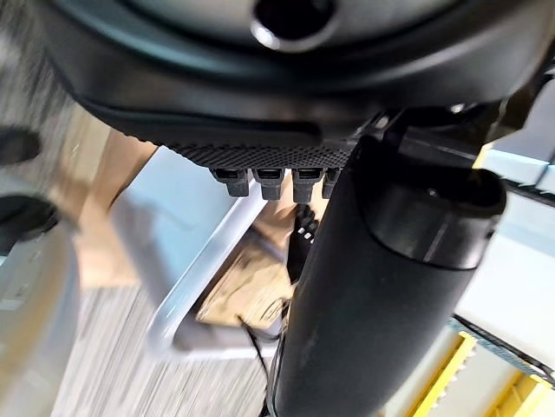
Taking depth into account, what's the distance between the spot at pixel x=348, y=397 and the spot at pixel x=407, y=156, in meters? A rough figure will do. 0.07 meters
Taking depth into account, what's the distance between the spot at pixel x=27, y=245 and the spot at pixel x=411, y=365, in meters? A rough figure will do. 0.33 meters
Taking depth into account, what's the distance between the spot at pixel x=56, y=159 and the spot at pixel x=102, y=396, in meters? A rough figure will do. 0.78 meters
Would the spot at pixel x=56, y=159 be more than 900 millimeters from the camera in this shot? no
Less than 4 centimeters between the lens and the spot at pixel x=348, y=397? no
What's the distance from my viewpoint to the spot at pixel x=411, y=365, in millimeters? 70 millimeters
